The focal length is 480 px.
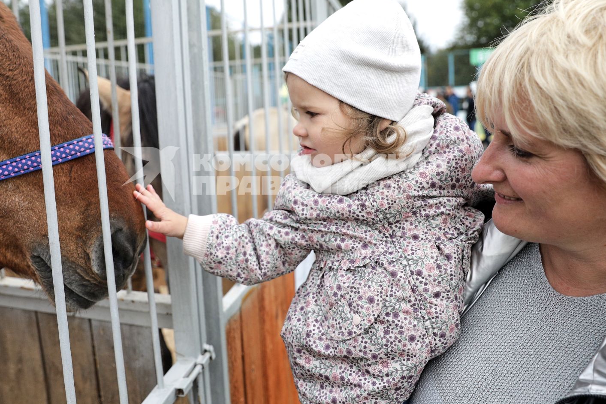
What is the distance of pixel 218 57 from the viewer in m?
10.9

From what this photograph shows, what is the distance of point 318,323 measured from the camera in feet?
3.79

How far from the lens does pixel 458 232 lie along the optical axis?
1.18 m

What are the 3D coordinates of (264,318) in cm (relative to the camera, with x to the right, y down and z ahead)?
(-19, 55, 232)

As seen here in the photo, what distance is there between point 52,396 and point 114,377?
0.34 m

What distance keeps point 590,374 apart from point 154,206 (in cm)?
100

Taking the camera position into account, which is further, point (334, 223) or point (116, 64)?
point (116, 64)

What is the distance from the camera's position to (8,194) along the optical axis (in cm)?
114

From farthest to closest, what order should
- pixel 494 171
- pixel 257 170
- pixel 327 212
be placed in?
pixel 257 170 > pixel 327 212 > pixel 494 171

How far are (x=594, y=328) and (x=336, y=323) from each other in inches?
20.3

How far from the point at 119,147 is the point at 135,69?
47cm

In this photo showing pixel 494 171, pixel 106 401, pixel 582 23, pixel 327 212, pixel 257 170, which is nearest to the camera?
pixel 582 23

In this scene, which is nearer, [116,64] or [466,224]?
[466,224]

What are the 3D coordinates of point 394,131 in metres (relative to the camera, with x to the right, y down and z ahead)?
(0.22, -0.17, 1.16)

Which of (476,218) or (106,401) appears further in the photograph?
(106,401)

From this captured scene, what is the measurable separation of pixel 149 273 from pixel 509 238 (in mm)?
894

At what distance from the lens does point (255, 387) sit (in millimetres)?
2076

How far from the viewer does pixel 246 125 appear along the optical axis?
5458mm

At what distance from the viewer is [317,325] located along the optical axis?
1.15 m

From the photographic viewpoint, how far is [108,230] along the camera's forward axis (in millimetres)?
1060

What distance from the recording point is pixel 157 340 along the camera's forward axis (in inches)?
50.5

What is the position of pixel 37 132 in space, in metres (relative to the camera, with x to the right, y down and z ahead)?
(-0.65, -0.17, 1.14)

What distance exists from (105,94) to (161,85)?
55.8 inches
